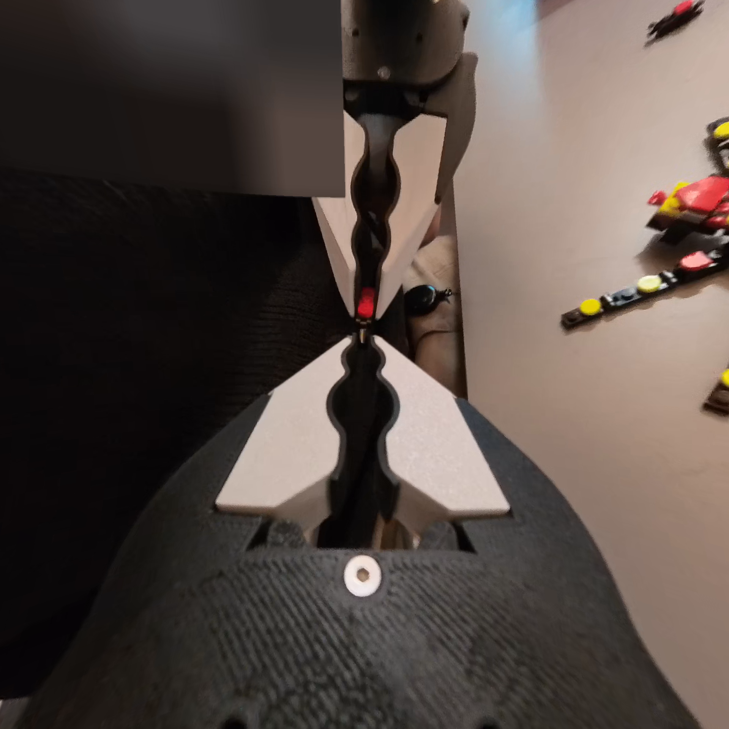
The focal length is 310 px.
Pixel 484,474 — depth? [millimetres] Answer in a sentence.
Pixel 484,474 lies at roughly 71 millimetres from the camera.
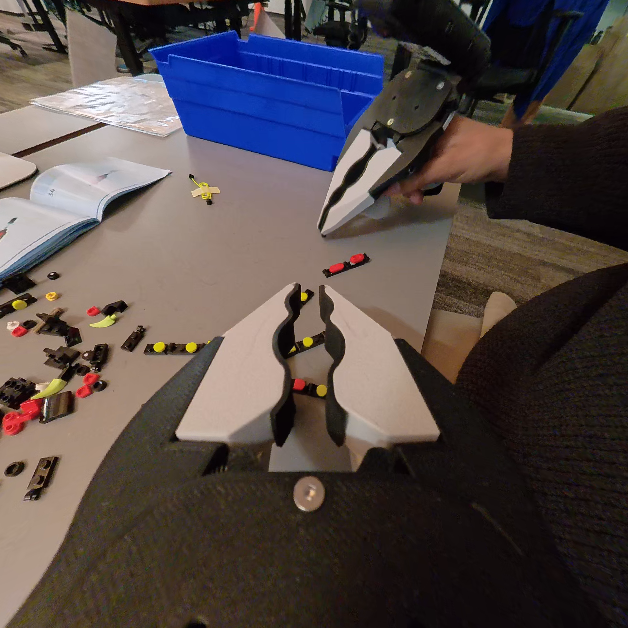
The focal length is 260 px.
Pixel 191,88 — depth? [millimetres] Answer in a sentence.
Pixel 191,88 lies at roughly 376 millimetres from the camera.
